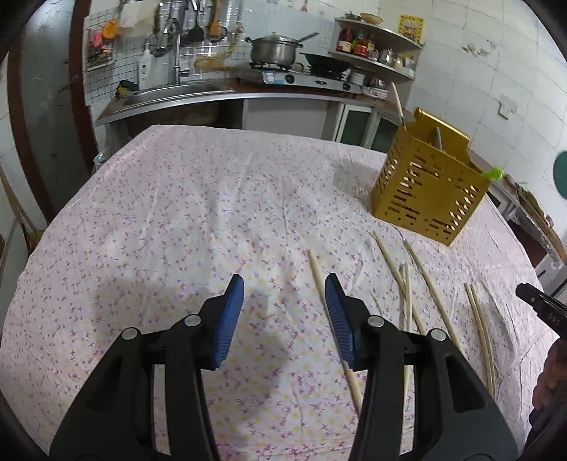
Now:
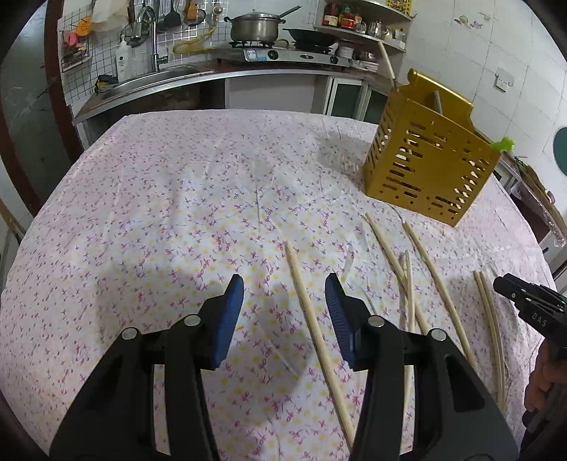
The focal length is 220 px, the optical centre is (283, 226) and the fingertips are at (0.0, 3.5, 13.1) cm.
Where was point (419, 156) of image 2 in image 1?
[419, 185]
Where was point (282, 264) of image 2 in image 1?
[305, 266]
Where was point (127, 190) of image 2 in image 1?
[165, 195]
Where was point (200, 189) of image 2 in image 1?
[234, 201]
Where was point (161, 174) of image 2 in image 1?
[196, 184]
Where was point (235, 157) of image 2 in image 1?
[263, 177]
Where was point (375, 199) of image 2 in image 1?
[381, 219]
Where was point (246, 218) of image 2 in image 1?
[276, 228]
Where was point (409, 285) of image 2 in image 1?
[407, 290]
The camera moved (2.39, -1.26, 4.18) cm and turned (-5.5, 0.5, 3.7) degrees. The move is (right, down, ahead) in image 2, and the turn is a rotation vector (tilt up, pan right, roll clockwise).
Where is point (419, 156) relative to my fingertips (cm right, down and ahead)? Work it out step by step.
Same point in image 1: (419, 185)
Lens distortion: too large to triangulate
Depth ~ 20.0 cm
Right of the camera ~ 15.1 cm
Down from the camera ~ -7.7 cm
From the fingertips = (right, down, depth) - fingertips = (15.1, -7.7, 20.0) - (0.0, 3.5, 13.1) = (15.1, -11.2, 6.9) cm
Between the fingers? no
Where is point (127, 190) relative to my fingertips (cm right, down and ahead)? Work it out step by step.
Same point in image 1: (165, 195)
Lens distortion: too large to triangulate
Depth ~ 21.0 cm
Right of the camera ~ -18.5 cm
Down from the camera ~ -4.3 cm
From the fingertips = (right, down, depth) - fingertips = (-18.5, -4.3, 21.0) - (0.0, 3.5, 13.1) = (-18.5, -7.8, 7.9) cm
Between the fingers? no
